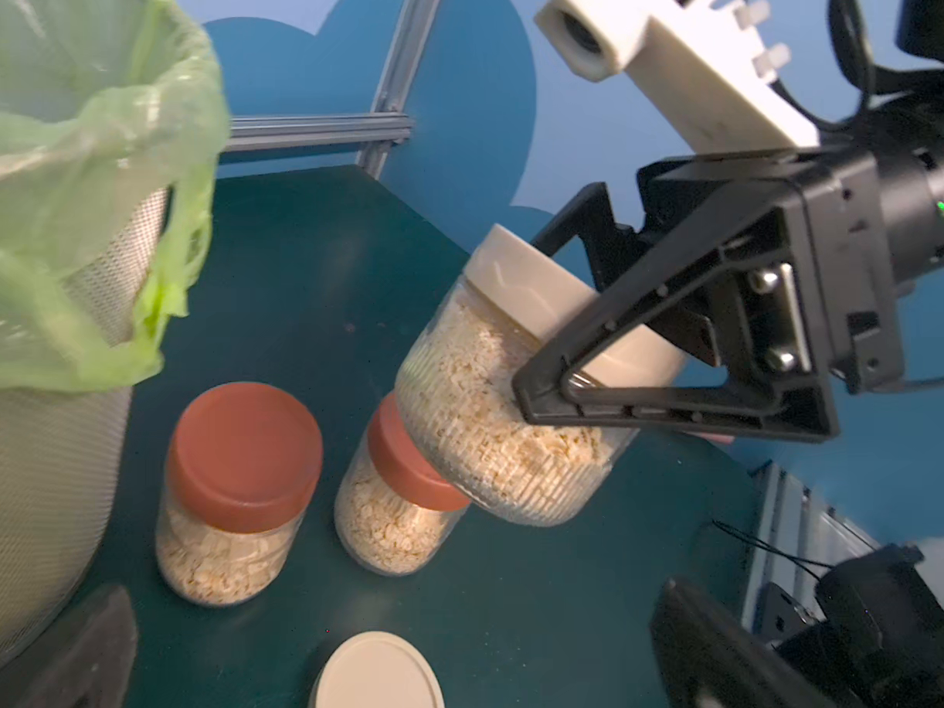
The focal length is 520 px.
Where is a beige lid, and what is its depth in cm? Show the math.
Position in the image: (375, 679)
Edge pixels: (319, 675), (434, 675)
Size in the image = 434 - 319 = 115 px
Physical size: about 7.0 cm
Distance = focal length * physical size / size in the image = 520 * 7.0 / 115 = 31.7 cm
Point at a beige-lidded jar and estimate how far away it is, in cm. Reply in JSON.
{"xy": [530, 471], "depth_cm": 16.9}
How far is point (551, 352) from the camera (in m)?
0.15
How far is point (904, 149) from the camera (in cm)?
15.7
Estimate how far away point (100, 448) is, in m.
0.23
